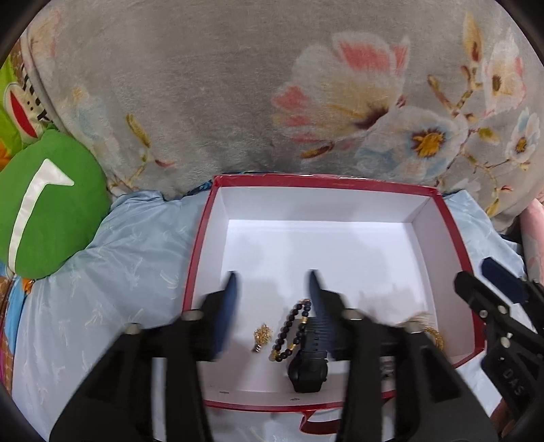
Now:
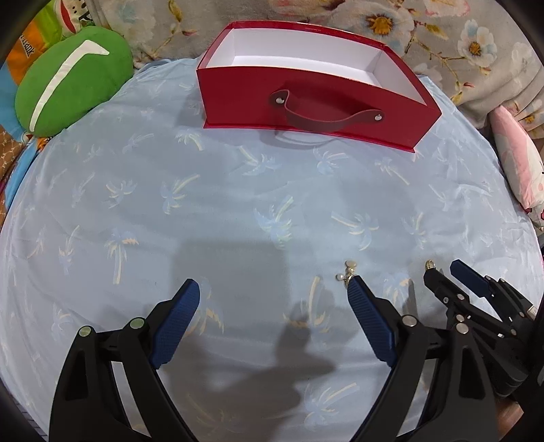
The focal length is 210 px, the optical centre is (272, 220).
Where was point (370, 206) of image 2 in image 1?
out of view
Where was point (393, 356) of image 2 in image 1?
on the gripper
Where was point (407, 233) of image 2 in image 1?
out of view
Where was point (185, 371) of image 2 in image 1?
out of view
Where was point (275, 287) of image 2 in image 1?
out of view
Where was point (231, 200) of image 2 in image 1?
out of view
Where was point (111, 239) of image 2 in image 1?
out of view
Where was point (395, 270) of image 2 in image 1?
out of view
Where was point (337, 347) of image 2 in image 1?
out of view
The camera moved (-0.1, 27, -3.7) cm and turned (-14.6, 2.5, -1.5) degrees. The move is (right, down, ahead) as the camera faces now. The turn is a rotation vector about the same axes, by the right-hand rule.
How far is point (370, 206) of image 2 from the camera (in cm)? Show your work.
Match in image 1: out of view, so can't triangulate
Depth by eye ≈ 20.7 cm
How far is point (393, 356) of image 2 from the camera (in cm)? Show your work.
Match in image 1: it moves with the camera, so can't triangulate
Depth by eye ≈ 5.8 cm
